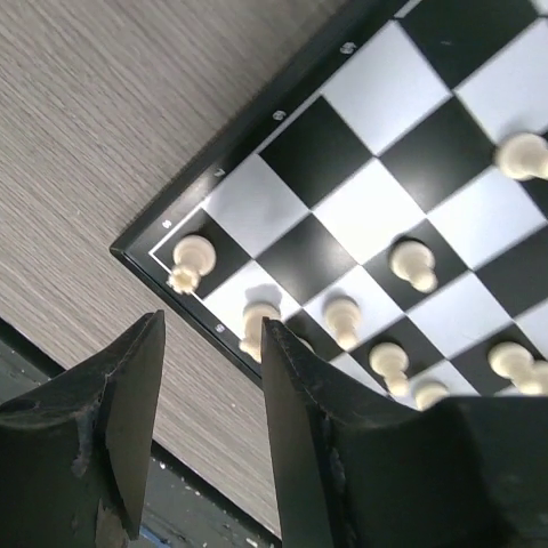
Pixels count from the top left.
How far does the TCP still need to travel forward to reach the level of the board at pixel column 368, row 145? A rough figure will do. 6 cm
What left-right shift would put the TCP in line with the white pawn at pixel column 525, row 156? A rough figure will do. right by 11 cm
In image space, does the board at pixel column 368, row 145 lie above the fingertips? yes
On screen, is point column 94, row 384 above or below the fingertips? below
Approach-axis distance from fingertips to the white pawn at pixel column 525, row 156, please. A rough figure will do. 5 cm
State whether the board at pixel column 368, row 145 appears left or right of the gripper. right
